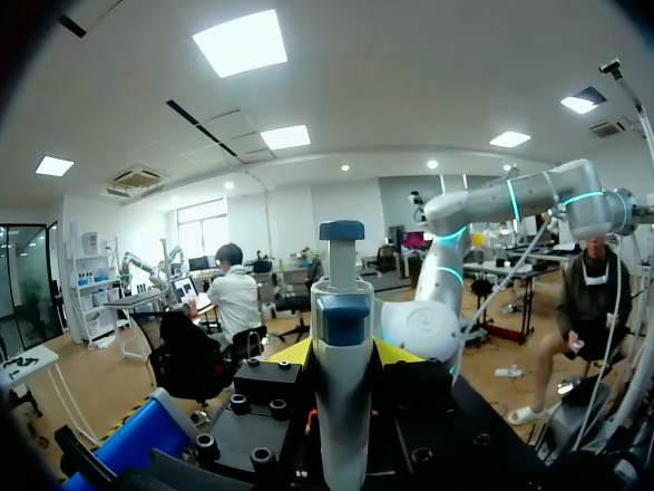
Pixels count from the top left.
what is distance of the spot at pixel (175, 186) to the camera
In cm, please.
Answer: 361.7
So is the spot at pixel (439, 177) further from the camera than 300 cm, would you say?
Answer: yep
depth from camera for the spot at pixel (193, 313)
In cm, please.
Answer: 161.1
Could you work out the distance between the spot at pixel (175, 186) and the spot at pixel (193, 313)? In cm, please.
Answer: 309.8
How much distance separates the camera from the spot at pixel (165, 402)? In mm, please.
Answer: 186
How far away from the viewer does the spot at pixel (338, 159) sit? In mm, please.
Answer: 3847
